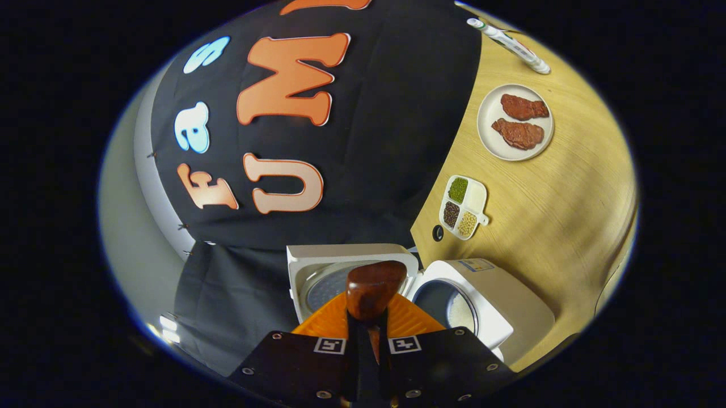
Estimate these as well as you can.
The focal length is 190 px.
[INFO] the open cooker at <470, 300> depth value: 0.191 m
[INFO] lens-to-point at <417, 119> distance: 0.518 m
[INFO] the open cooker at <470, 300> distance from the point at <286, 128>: 0.668 m
